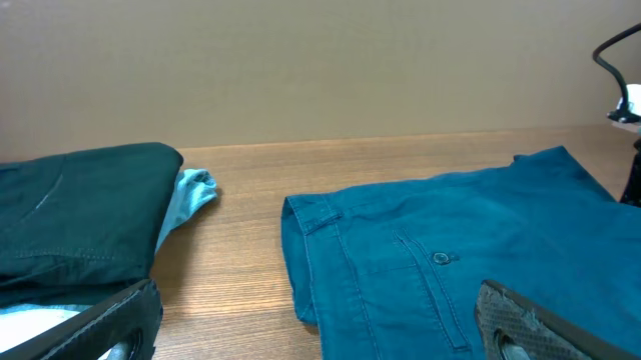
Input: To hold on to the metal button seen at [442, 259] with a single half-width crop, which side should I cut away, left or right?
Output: left
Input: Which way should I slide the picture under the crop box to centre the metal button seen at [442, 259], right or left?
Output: left
